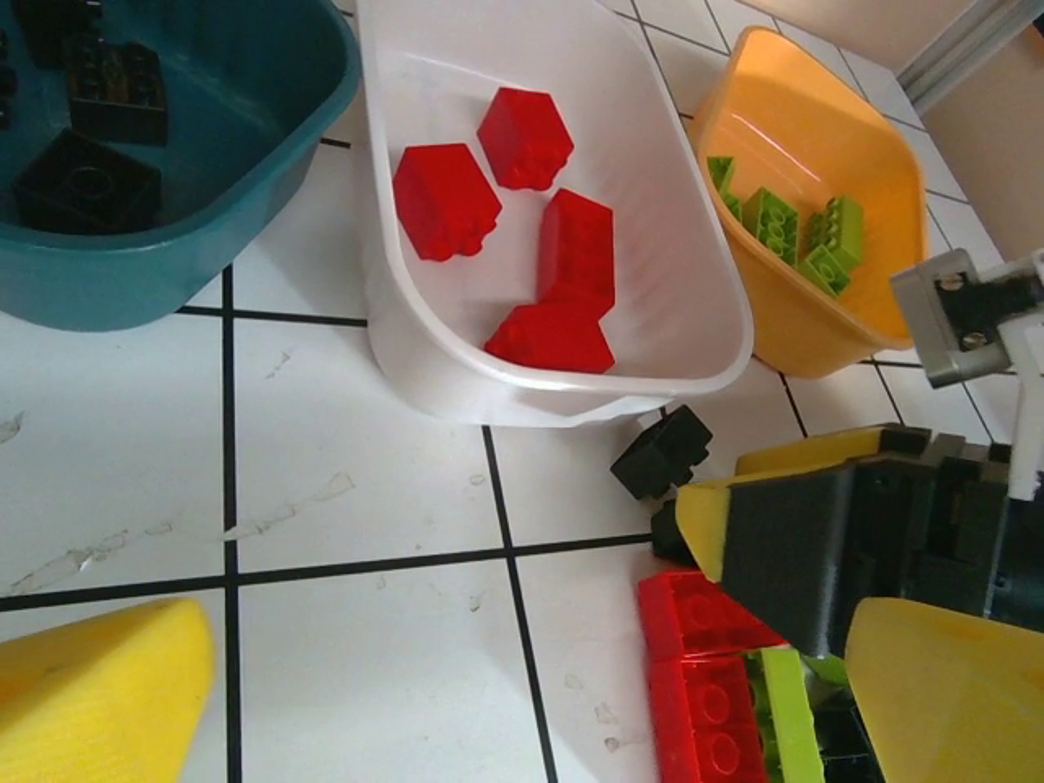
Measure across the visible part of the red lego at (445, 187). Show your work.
True size ≈ 4.6 cm
Endpoints: (439, 146), (455, 253)
Size in the image = sqrt((455 - 439)^2 + (253 - 146)^2) = 108 px
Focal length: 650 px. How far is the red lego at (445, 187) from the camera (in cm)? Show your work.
Depth = focal length * true size / size in the image = 650 * 4.6 / 108 = 27.7 cm
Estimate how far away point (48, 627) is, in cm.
17.8
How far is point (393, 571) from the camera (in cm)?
22.7
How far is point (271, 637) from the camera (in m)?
0.201
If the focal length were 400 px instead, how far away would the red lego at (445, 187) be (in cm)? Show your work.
Depth = focal length * true size / size in the image = 400 * 4.6 / 108 = 17.0 cm
